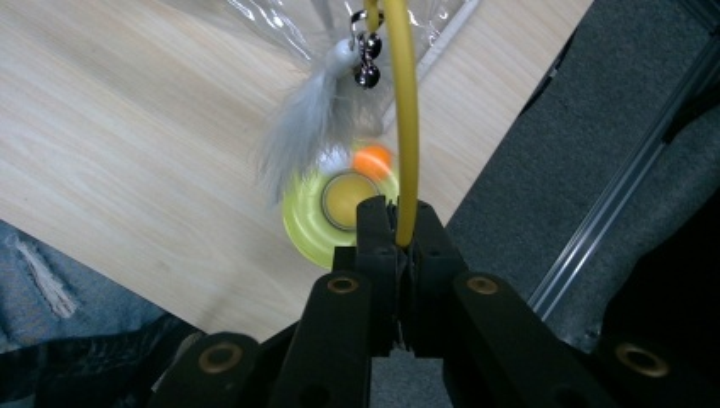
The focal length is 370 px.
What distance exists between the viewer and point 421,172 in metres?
0.346

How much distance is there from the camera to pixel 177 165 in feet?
1.034

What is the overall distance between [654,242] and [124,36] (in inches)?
56.63

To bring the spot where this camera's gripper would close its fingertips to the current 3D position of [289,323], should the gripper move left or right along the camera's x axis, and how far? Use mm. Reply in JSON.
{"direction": "left", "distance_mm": 73}

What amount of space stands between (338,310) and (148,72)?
1.054ft

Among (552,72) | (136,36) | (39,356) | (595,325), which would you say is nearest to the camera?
(136,36)

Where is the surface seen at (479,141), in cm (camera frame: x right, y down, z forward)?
(11.6, -6.0, 35.2)

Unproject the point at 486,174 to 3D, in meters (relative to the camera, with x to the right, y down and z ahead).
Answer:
(0.369, -0.089, 1.062)

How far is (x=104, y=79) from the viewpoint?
301mm

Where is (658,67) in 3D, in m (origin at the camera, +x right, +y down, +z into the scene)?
(0.903, -0.415, 1.102)

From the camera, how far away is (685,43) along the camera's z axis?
43.57 inches

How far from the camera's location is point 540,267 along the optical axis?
1.110 metres

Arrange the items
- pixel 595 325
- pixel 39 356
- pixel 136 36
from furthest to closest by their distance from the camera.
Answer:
1. pixel 595 325
2. pixel 39 356
3. pixel 136 36

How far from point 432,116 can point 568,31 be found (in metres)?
0.162

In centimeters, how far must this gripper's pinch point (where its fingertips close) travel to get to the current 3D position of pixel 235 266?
25.2

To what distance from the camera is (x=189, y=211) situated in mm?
320

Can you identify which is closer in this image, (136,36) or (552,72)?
(136,36)

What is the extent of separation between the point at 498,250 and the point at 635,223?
0.460m

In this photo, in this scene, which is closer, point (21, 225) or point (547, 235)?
point (21, 225)

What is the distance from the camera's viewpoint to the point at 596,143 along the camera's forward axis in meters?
1.098

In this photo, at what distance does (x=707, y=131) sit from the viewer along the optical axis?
45.01 inches

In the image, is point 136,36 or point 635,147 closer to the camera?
point 136,36

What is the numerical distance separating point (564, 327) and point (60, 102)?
1306 mm

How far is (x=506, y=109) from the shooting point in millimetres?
354

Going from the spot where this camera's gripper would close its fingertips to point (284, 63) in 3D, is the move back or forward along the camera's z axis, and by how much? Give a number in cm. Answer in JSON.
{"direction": "forward", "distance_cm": 20.8}

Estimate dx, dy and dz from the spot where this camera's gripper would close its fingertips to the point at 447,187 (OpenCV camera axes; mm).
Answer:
(76, -25, 239)
